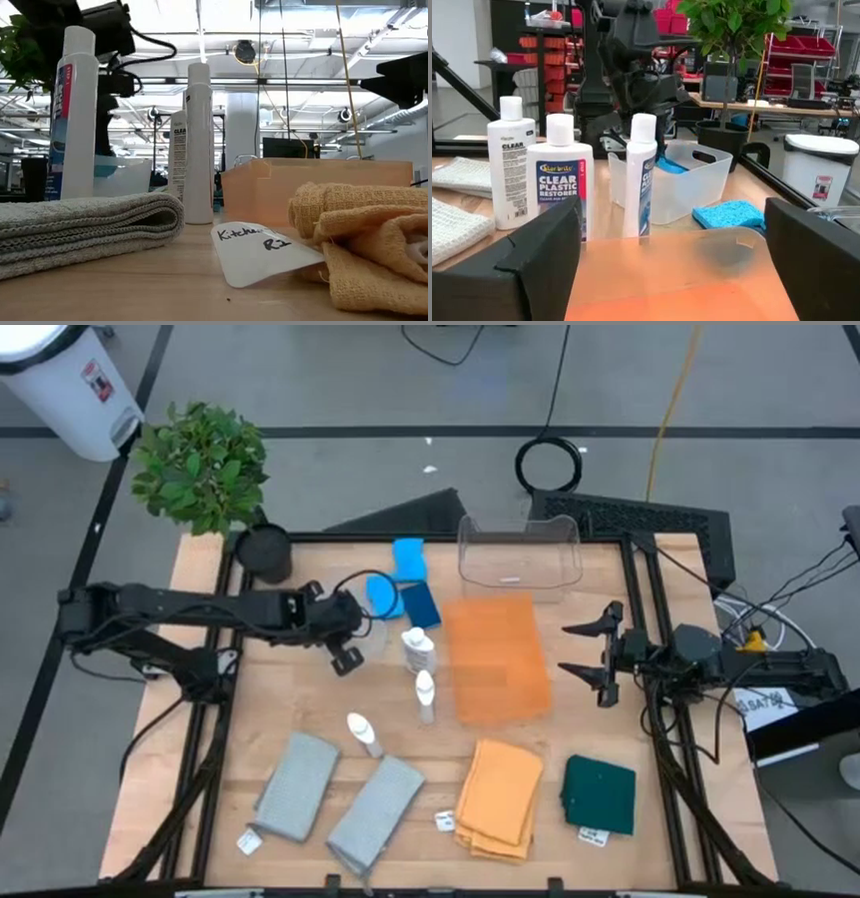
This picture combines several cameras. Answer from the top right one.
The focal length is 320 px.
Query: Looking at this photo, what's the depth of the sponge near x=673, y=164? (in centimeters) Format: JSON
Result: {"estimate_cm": 55.8}
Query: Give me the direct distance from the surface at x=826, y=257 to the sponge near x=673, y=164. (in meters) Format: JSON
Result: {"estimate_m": 0.482}
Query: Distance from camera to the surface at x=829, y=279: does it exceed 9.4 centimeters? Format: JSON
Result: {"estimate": false}
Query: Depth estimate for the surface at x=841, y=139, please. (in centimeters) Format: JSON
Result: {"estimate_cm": 223.5}
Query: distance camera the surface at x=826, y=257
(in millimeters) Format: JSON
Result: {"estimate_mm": 76}
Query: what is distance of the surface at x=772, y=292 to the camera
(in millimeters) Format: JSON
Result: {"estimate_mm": 352}
